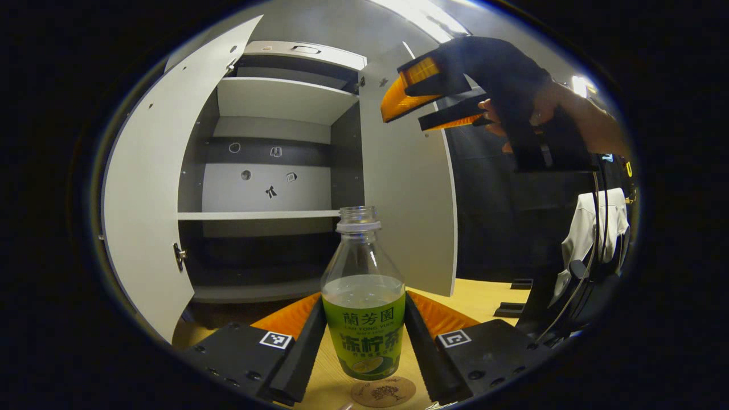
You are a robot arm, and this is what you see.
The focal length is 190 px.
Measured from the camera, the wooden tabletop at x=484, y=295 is 41.1 cm away.
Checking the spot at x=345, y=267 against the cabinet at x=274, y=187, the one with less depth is the spot at x=345, y=267.
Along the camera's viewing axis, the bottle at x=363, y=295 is 9.9 cm out.
